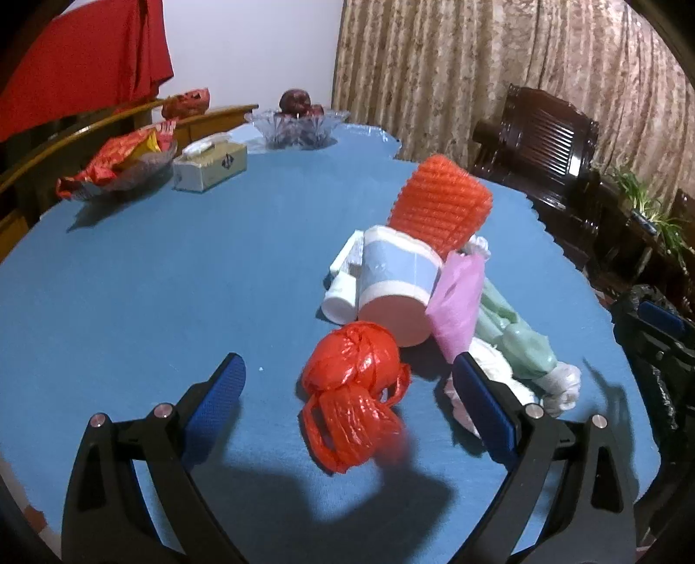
Input: Is the separation between the knotted red plastic bag at (x=354, y=391) and the camera under 20 cm? Write 1 for yes and 0 for no.
Output: 1
Input: Which is closer to where the photo was taken from, the spot at pixel (x=406, y=203) or the paper cup at (x=398, y=282)? Reply in plain English.
Output: Between the paper cup at (x=398, y=282) and the spot at pixel (x=406, y=203), the nearer to the camera turns out to be the paper cup at (x=398, y=282).
Input: Depth to the table at (x=152, y=269), please. I need it in cm. Reply in plain English.
Output: The table at (x=152, y=269) appears at a camera distance of 23.0 cm.
Input: I want to know how far the pink wrapper at (x=461, y=304) is from the camera. I need it in cm. Reply in plain English.
Output: In this image, the depth of the pink wrapper at (x=461, y=304) is roughly 14.8 cm.
